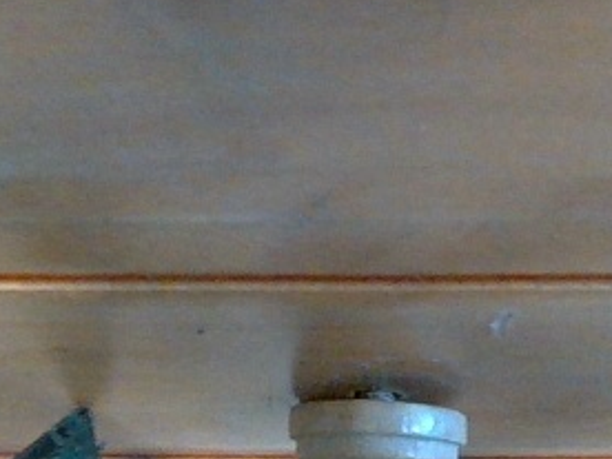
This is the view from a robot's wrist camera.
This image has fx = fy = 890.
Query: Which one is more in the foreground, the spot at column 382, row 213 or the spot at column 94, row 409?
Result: spot at column 382, row 213
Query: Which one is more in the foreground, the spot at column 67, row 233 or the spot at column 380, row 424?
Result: spot at column 67, row 233
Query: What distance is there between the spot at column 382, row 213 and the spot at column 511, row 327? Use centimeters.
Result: 2.4
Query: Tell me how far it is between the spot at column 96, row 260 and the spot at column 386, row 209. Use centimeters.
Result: 2.3
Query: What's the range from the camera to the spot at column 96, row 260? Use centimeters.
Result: 6.7
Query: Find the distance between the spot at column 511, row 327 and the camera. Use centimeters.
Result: 7.6
